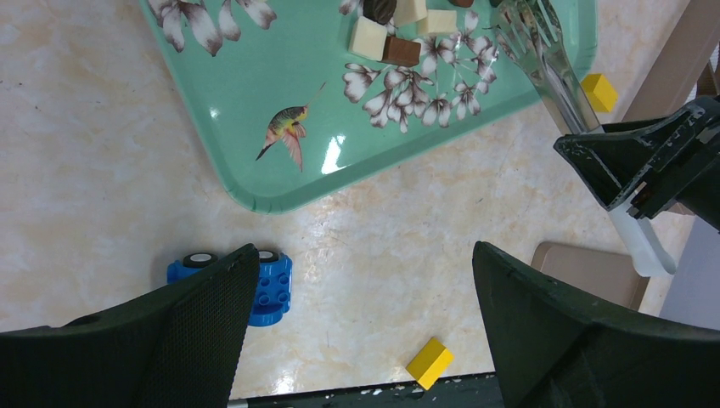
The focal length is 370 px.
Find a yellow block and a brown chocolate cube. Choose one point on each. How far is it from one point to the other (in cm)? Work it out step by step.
Yellow block: pixel (430, 361), depth ≈ 42.0 cm
Brown chocolate cube: pixel (401, 53), depth ≈ 31.1 cm
Offset in the image plane ≈ 31.2 cm
Depth offset = 42.0 − 31.1 = 10.9 cm
Straight-line distance = √(offset in the image plane² + depth offset²) = √(31.2² + 10.9²) = 33.0 cm
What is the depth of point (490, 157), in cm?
41.6
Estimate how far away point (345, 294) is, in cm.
36.7
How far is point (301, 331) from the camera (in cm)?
35.4
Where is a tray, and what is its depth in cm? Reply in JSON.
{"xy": [253, 51], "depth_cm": 27.2}
